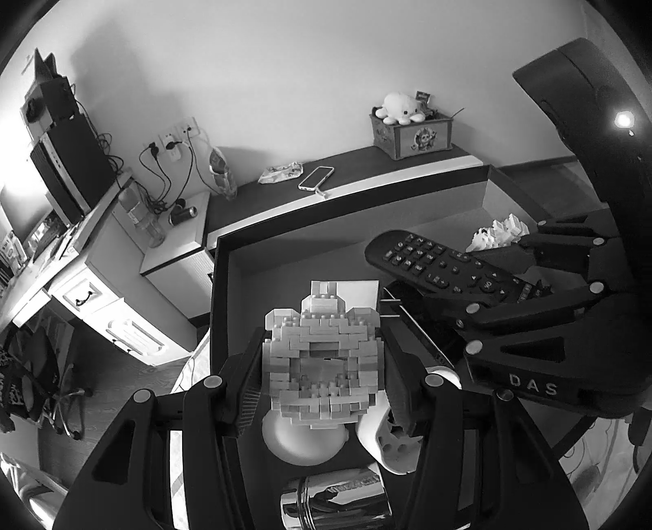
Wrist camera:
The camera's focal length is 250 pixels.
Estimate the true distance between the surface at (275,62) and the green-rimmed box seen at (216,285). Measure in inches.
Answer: 38.1 in.
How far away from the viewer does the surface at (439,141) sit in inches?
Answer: 35.5 in.
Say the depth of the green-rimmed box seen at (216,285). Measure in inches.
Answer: 6.6 in.
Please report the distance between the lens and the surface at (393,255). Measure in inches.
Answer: 6.6 in.
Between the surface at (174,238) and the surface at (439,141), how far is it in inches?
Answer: 45.6 in.
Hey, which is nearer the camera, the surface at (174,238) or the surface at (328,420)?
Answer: The surface at (328,420).
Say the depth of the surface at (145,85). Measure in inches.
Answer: 23.4 in.
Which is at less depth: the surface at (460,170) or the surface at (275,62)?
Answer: The surface at (460,170).
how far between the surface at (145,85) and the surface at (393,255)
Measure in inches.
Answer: 42.9 in.
